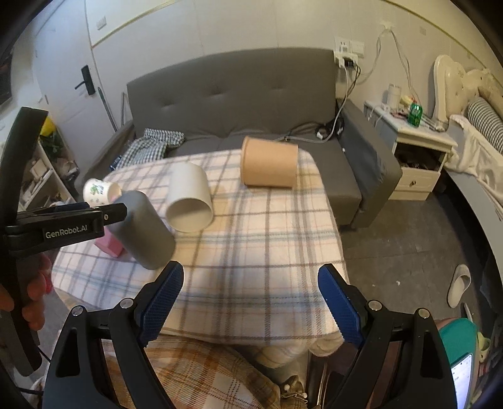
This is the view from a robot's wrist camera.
Input: If a scanner moves across this frame right to left, which of the white cup near column 189, row 212 or the brown paper cup near column 268, row 162 gets scanned earlier?
Output: the brown paper cup
Input: Passing an item from the spot of the brown paper cup near column 268, row 162 to the spot of the white cup near column 189, row 212, which image direction does it move: right or left?
Output: left
